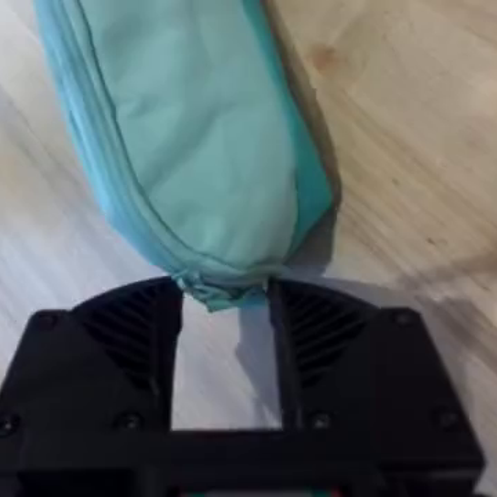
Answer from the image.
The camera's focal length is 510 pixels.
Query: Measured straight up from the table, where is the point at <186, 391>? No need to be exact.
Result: ~0 centimetres
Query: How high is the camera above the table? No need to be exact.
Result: ~22 centimetres
